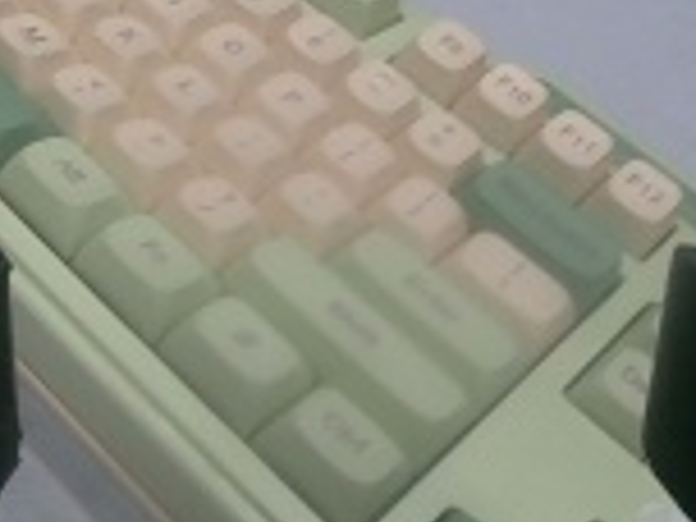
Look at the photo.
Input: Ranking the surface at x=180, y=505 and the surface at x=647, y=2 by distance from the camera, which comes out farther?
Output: the surface at x=647, y=2
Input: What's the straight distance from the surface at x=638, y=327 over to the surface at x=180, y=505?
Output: 10.1cm
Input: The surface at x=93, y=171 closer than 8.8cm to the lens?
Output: no
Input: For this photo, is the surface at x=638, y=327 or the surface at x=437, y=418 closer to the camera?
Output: the surface at x=437, y=418
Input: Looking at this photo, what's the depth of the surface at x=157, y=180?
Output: 19.0cm
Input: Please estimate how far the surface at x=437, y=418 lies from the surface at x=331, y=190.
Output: 5.5cm
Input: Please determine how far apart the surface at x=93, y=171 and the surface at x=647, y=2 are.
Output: 27.5cm
